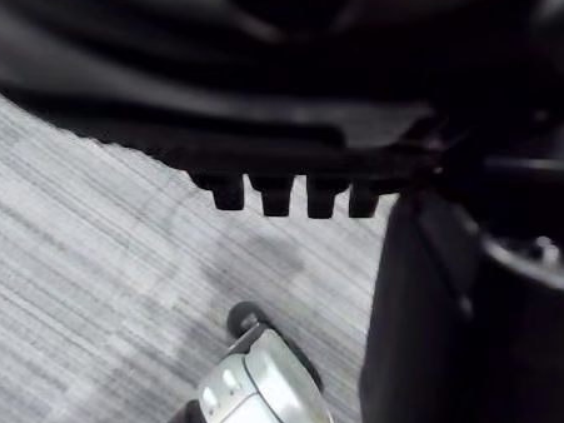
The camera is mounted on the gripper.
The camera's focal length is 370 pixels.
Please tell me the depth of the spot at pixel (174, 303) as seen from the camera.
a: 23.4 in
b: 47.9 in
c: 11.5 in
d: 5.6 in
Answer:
a
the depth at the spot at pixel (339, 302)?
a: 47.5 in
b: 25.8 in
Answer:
b
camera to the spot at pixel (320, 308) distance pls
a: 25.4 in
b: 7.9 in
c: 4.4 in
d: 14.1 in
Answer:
a
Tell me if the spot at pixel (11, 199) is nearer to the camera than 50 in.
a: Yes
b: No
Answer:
a
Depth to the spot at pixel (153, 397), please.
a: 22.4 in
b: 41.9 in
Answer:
a
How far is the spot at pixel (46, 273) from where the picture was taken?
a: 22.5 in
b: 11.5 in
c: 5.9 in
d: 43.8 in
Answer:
a
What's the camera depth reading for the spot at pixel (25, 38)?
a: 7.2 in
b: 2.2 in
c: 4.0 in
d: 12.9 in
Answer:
b
